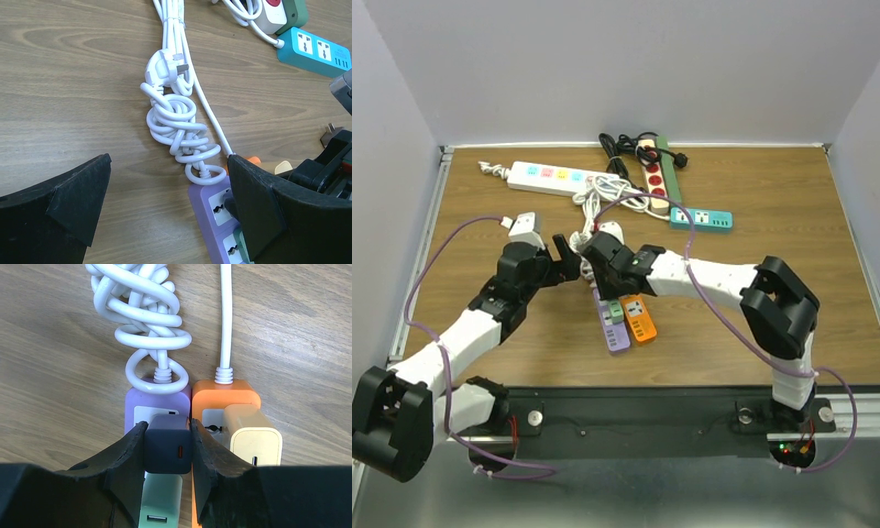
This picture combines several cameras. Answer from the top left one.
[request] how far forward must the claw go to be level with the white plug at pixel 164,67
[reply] ~105 millimetres
